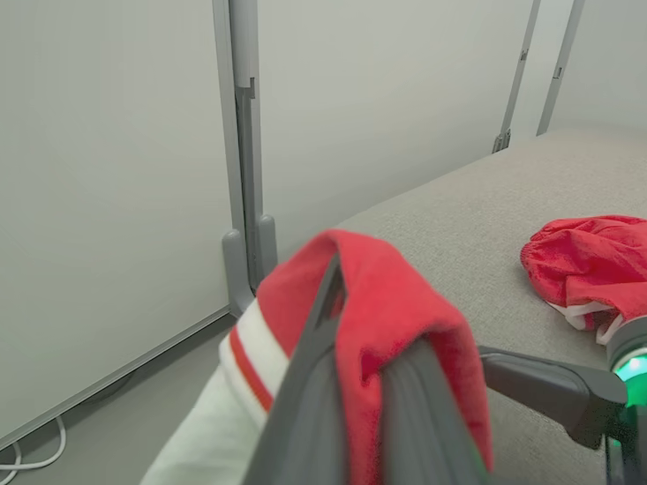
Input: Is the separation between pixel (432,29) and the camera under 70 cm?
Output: No.
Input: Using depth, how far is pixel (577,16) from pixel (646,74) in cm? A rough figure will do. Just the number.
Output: 26
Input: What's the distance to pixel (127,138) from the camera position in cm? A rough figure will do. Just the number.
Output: 60
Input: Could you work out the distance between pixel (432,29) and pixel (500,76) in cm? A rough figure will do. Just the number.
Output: 42
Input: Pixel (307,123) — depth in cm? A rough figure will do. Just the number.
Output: 83
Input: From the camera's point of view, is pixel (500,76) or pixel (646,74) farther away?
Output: pixel (500,76)
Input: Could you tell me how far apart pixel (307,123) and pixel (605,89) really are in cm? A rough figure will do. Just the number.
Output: 94
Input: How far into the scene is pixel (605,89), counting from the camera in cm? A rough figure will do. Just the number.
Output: 116
